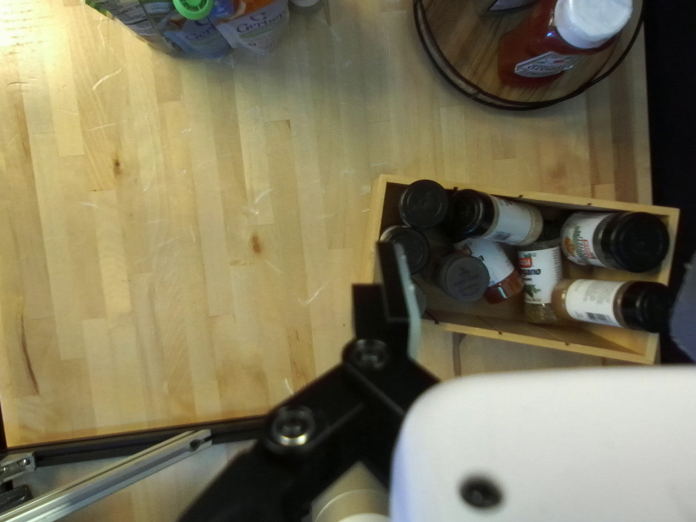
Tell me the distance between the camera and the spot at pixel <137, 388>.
approximately 576 mm
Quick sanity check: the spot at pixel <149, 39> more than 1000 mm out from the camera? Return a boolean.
false
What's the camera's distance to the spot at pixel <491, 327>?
approximately 515 mm
